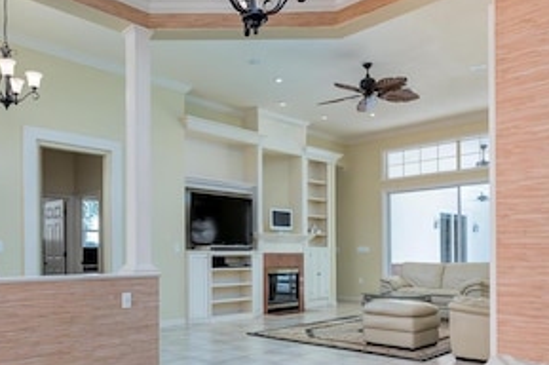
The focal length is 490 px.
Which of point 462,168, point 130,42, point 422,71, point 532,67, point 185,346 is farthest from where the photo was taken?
point 462,168

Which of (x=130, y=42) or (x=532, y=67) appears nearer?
(x=532, y=67)

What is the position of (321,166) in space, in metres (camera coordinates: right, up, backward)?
(0.89, 0.25, -9.91)

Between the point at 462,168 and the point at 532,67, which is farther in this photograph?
the point at 462,168

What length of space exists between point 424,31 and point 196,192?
368 cm

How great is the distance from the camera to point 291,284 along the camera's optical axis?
333 inches

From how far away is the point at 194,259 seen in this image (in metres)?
6.98

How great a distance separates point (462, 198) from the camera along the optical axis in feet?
30.7

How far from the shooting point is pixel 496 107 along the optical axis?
3.42 metres

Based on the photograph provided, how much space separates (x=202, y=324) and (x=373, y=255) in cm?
453

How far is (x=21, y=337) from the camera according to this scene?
9.52ft

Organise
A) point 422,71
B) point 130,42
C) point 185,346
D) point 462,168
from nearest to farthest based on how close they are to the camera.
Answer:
point 130,42
point 185,346
point 422,71
point 462,168

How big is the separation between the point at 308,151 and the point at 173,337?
15.2ft

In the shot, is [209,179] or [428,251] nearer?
[209,179]

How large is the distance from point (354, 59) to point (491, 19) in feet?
9.14

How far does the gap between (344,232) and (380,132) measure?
7.26ft

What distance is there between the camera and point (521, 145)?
3289mm

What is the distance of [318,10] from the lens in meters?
4.26

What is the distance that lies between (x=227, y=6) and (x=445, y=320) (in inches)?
205

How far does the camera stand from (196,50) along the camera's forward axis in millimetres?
5793

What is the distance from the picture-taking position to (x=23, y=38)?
17.3 feet

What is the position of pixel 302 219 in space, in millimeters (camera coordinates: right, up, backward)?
(481, -721, -8975)

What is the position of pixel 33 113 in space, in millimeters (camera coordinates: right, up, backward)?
(-2631, 725, -5319)
